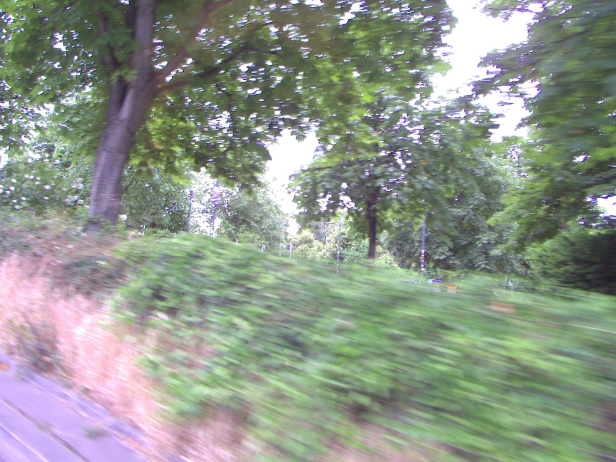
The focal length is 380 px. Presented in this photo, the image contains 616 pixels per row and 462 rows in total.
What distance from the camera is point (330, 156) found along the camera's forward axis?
316 inches

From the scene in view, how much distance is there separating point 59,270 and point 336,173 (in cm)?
765

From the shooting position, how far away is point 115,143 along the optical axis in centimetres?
512

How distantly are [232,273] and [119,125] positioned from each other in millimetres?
3727

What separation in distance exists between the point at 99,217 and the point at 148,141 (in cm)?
257

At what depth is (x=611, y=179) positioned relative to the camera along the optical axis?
9.21 meters

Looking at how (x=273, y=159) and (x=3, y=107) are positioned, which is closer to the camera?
(x=273, y=159)

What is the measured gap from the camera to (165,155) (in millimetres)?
8379

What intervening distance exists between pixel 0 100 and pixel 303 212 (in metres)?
7.93

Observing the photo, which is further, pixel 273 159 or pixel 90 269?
pixel 273 159

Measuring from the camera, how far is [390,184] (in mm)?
9570

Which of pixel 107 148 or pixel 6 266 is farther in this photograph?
pixel 107 148

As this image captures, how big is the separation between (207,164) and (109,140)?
305 cm

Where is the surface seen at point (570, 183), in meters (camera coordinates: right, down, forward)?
(6.28, -1.08, 9.56)

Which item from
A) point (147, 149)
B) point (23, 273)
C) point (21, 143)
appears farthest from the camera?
point (21, 143)

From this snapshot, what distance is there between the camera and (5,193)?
6.12 meters

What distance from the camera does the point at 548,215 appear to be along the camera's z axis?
10960mm

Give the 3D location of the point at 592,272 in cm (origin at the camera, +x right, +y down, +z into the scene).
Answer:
(797, 112, 1114)

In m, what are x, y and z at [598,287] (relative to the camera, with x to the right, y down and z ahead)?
(8.52, 1.61, 11.65)

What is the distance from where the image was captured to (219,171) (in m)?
8.04

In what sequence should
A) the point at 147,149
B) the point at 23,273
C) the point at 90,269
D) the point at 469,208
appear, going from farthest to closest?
1. the point at 469,208
2. the point at 147,149
3. the point at 23,273
4. the point at 90,269

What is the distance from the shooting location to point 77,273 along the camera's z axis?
3373 mm

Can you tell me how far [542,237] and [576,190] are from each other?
1366 millimetres
